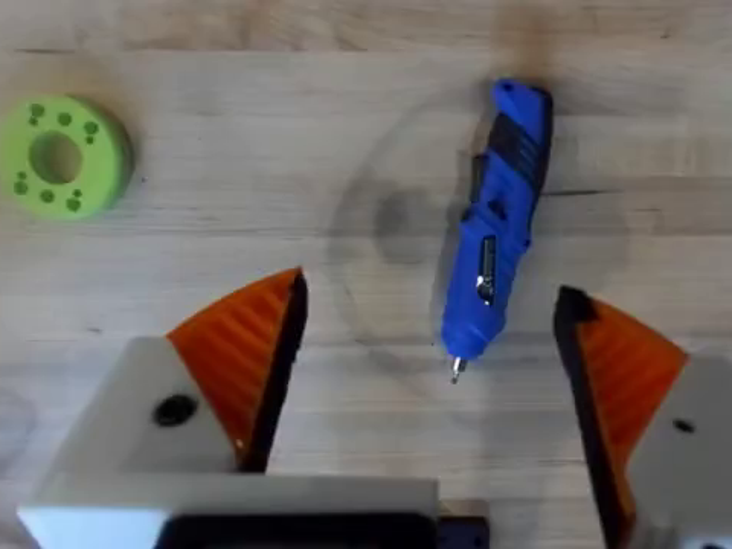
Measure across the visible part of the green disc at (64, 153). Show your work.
Physical size ≈ 8.6 cm
Edges: (64, 96), (64, 218)
Size in pixels = 218 - 96 = 122 px
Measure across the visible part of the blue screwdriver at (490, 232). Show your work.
Physical size ≈ 5.1 cm
Edges: (461, 226), (529, 241)
Size in pixels = √((529 - 461)² + (241 - 226)²) = 70 px
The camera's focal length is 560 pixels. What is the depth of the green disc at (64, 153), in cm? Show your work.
Depth = focal length × physical size / size in pixels = 560 × 8.6 / 122 = 39.5 cm
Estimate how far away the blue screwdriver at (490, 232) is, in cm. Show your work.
Depth = focal length × physical size / size in pixels = 560 × 5.1 / 70 = 40.8 cm
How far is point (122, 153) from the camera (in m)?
0.41
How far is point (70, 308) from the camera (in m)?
0.44
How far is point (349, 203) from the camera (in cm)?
42.7
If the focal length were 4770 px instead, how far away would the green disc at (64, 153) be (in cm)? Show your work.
Depth = focal length × physical size / size in pixels = 4770 × 8.6 / 122 = 336.2 cm
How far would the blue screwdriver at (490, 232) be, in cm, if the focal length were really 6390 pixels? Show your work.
Depth = focal length × physical size / size in pixels = 6390 × 5.1 / 70 = 465.6 cm
